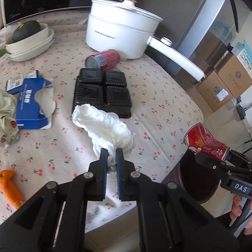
<question>For my depth test, please say which of the blue box located at (x=29, y=104) and the pot located at (x=122, y=33) is the farther object.
(A) the blue box (B) the pot</question>
<answer>B</answer>
<question>Which one's further back, the crumpled tissue located at (x=105, y=126) or the black tray located at (x=103, y=91)?
(A) the black tray (B) the crumpled tissue</question>
<answer>A</answer>
<question>What depth does the camera see the tablecloth located at (x=155, y=97) at?
(A) 0.073 m (B) 0.147 m (C) 0.605 m (D) 0.298 m</question>
<answer>D</answer>
